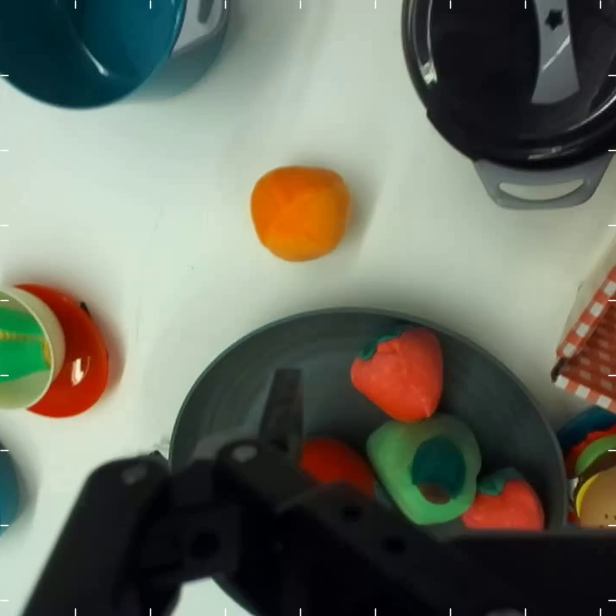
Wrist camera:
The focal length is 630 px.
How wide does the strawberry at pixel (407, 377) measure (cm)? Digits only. 4.8
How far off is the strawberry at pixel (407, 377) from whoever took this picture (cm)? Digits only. 34.7
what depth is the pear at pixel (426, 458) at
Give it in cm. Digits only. 33.4
